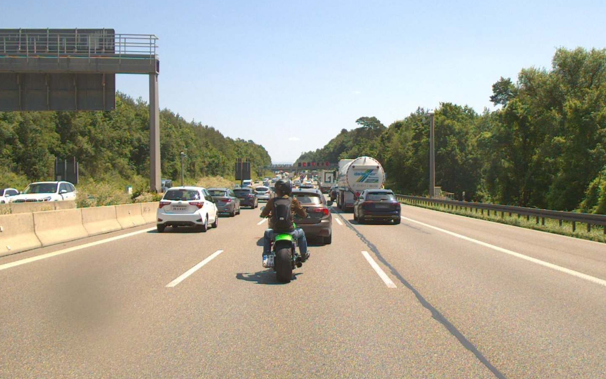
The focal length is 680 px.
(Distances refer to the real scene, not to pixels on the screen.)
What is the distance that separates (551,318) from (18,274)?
29.0ft

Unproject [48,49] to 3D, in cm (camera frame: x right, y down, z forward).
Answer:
(-1302, -685, 3505)

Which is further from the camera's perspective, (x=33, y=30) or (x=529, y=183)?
(x=529, y=183)

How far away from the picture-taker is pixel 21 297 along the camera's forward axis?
31.3 feet

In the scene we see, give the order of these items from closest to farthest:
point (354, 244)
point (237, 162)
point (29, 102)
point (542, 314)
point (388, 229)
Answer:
point (542, 314) < point (354, 244) < point (388, 229) < point (29, 102) < point (237, 162)

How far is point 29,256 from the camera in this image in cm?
1483

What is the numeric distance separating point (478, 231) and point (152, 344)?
64.1 ft

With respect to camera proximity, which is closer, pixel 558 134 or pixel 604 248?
pixel 604 248

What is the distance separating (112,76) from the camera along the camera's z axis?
35.2 meters

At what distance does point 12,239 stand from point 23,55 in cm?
2202

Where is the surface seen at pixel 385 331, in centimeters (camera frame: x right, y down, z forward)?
(89, 146, 725)

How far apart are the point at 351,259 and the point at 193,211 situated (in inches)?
365

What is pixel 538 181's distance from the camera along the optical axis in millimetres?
62225

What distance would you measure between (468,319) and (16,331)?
5.04 metres

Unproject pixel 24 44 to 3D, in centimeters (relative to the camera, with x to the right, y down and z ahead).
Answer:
(-1368, -683, 3379)

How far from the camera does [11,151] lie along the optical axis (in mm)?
80114

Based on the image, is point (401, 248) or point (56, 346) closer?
point (56, 346)

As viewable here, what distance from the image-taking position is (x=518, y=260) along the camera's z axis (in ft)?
47.5

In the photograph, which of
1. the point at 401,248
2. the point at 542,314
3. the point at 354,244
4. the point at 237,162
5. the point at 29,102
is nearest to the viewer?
the point at 542,314

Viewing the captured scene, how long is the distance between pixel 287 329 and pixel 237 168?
240 ft

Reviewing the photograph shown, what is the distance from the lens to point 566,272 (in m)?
12.4

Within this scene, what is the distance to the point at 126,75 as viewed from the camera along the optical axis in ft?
114

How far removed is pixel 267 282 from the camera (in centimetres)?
1095
